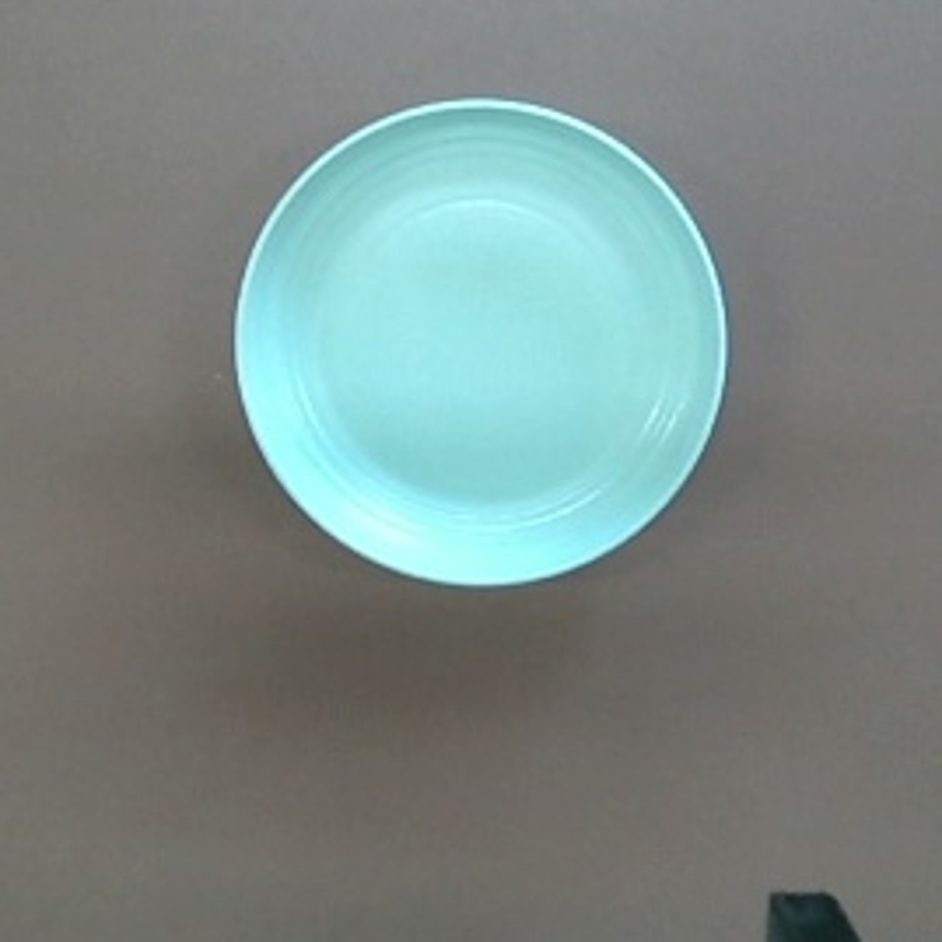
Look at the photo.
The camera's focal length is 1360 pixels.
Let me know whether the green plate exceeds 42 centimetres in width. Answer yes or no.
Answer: No.
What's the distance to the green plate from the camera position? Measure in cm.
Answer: Approx. 56.5 centimetres.
